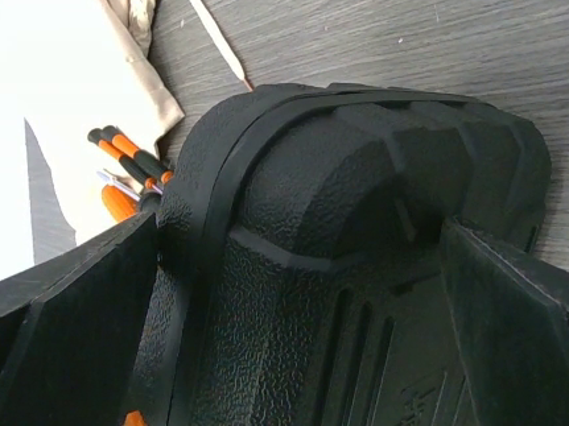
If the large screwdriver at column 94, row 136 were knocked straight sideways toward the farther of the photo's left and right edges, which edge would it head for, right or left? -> Right
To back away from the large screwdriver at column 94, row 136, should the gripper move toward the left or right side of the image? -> Right
